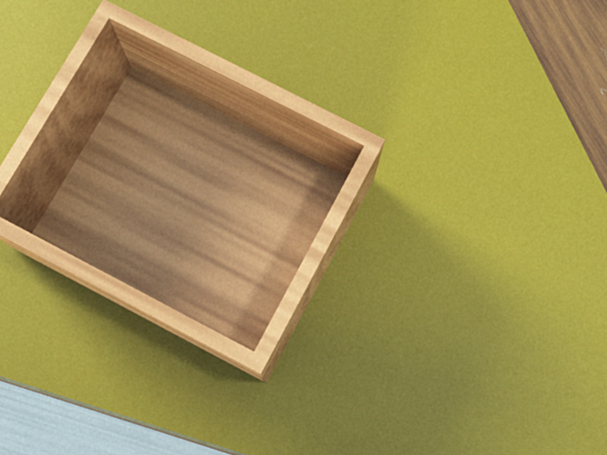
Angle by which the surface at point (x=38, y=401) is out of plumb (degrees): 90
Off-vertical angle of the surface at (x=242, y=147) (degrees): 90
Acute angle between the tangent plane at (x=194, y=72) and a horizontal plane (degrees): 90
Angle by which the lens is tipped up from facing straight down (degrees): 13
